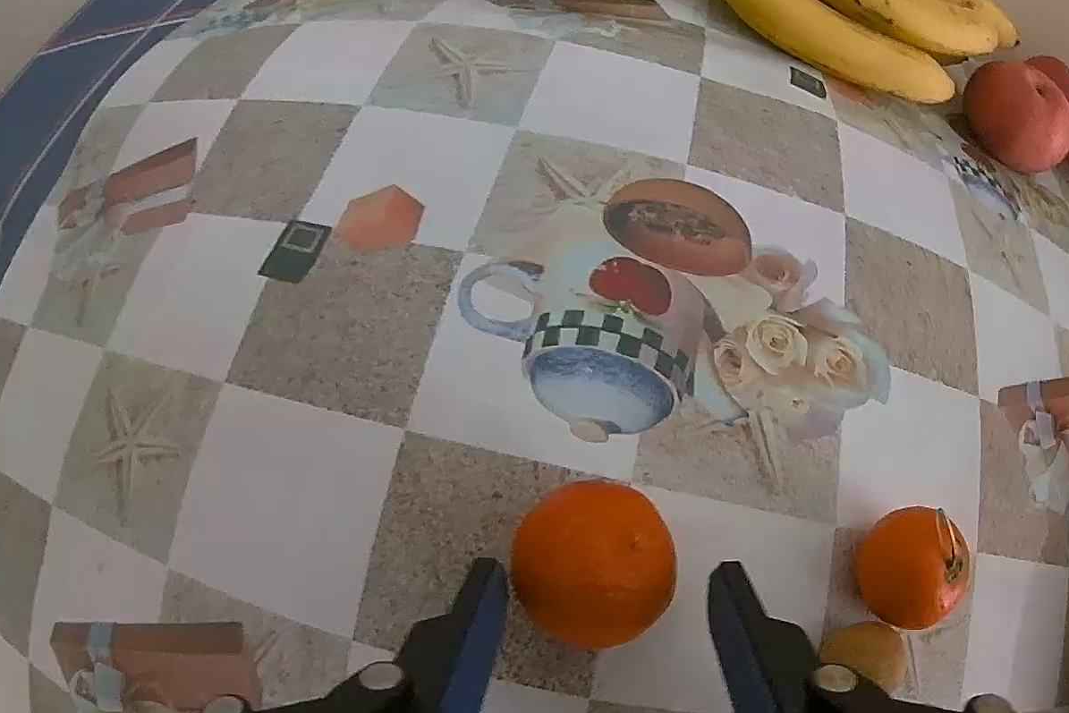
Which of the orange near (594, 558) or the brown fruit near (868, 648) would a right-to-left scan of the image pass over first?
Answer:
The brown fruit
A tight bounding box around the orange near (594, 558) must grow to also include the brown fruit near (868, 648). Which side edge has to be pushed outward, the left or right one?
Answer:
Right
